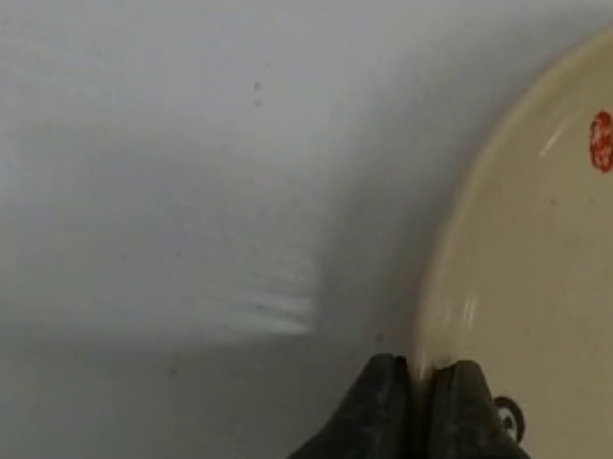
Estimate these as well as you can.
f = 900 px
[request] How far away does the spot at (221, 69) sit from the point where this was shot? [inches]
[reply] roughly 6.0 inches
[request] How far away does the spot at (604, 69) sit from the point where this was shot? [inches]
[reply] roughly 6.1 inches
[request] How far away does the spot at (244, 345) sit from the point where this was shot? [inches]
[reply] roughly 6.0 inches
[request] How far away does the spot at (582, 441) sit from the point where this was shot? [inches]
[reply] roughly 6.2 inches
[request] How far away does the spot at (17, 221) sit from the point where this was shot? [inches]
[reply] roughly 5.7 inches
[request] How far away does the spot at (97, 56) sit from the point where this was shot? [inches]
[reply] roughly 5.8 inches
